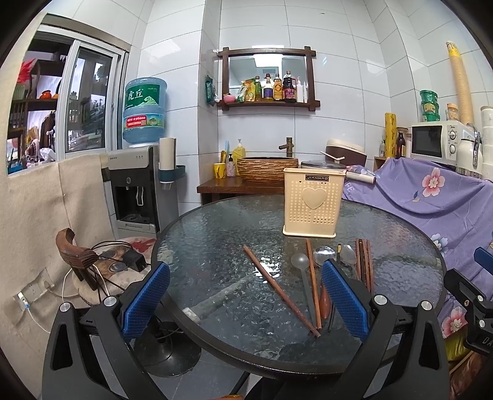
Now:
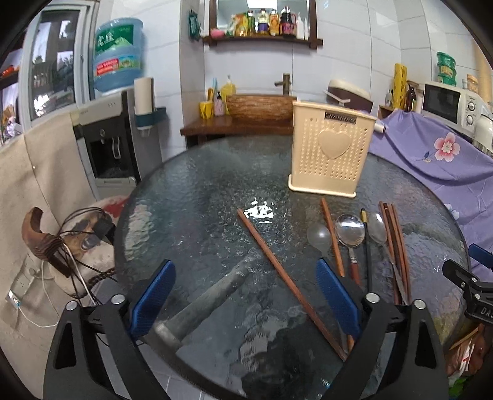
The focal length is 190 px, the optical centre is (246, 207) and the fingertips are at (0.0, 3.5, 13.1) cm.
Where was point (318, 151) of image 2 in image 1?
[302, 204]
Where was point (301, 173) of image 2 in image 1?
[291, 221]
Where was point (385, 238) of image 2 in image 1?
[355, 261]
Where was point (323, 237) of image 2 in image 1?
[303, 261]
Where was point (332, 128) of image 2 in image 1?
[312, 186]
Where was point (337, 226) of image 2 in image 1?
[314, 254]
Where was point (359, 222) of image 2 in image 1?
[331, 251]
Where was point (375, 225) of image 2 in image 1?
[346, 253]
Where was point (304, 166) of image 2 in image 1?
[293, 216]
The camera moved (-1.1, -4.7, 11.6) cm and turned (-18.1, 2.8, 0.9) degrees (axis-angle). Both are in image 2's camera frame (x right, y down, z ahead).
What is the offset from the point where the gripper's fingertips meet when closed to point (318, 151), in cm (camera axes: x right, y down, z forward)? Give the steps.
Same point in image 1: (302, 204)
Lens distortion: too large to triangulate
Depth ≈ 28.7 cm
Right of the camera ≈ 11.9 cm
Down from the camera ≈ -9.2 cm
Offset = (right, down, depth) - fingertips = (11.9, -9.2, 28.7) - (0.0, 3.5, 13.1) = (11.9, -12.7, 15.6) cm
Between the fingers? no
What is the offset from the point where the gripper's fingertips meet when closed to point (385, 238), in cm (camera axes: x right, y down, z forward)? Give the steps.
Same point in image 1: (355, 261)
Lens distortion: too large to triangulate
Depth ≈ 22.2 cm
Right of the camera ≈ 20.6 cm
Down from the camera ≈ 4.5 cm
Offset = (right, down, depth) - fingertips = (20.6, 4.5, 22.2) - (0.0, 3.5, 13.1) = (20.6, 1.0, 9.1) cm
Between the fingers? no
